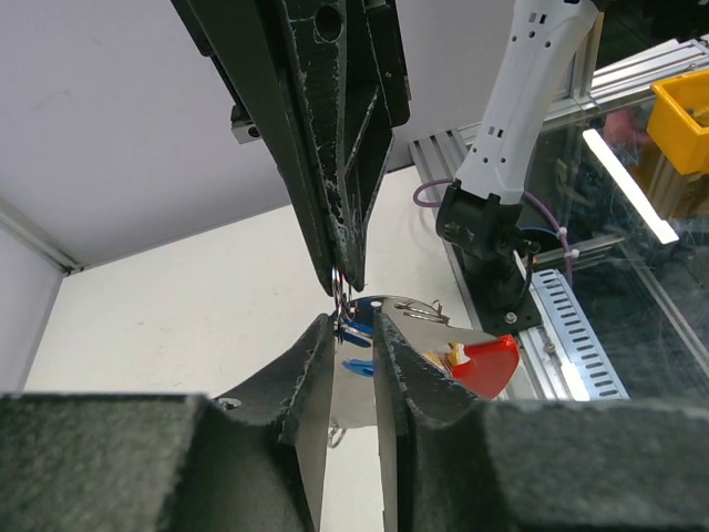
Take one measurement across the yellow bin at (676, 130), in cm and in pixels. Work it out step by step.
Real span ≈ 12.7 cm
Opposite edges: (678, 77), (678, 172)
Apparent span = 172 − 77 = 95 px
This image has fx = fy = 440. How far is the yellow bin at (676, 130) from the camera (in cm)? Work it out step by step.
Depth = focal length × real span ÷ apparent span = 440 × 12.7 ÷ 95 = 58.8 cm
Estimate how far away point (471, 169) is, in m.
0.46
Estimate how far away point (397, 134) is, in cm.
76.1
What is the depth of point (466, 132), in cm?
75.0
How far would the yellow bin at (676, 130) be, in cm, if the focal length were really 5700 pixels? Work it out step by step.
Depth = focal length × real span ÷ apparent span = 5700 × 12.7 ÷ 95 = 762.0 cm
